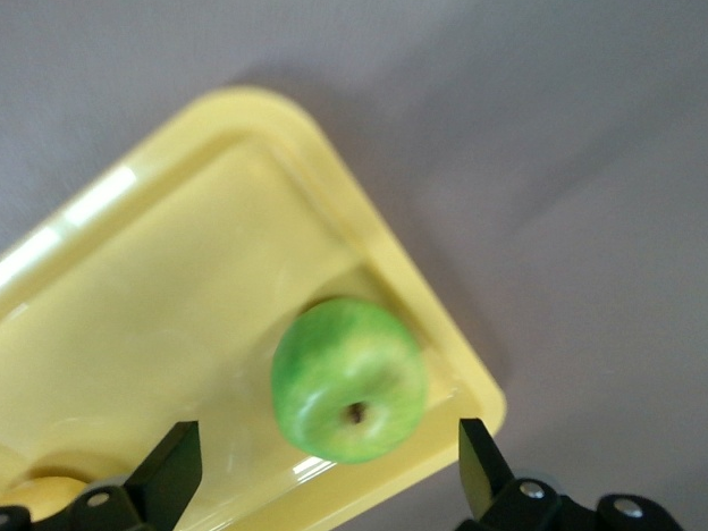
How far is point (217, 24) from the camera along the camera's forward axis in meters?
0.187

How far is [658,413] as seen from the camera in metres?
0.344

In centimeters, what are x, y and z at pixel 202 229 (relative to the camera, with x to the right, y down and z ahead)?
(-7.7, -1.8, 22.5)

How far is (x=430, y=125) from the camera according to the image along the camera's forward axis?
21.7 cm

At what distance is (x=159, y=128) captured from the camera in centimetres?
20.3

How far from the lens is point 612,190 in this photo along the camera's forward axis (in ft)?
0.806

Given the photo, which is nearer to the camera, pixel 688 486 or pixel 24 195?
pixel 24 195

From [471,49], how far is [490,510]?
0.189 m

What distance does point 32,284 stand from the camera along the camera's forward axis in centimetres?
21.5

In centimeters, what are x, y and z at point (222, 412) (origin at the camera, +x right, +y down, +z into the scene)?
(-8.5, 9.6, 28.5)

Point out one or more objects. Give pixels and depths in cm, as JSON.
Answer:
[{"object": "yellow-orange potato", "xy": [40, 497], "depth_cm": 27.1}, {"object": "tray", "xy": [163, 289], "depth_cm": 23.8}, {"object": "green apple", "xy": [350, 381], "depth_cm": 20.6}]

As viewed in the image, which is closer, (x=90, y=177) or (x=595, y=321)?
(x=90, y=177)

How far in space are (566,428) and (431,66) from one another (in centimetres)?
28.9

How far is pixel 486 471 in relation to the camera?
115mm

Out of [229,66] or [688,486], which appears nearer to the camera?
[229,66]

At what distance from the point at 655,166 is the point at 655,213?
3.1 cm

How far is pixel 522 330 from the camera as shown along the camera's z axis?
286mm

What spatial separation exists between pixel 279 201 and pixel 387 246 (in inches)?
2.37
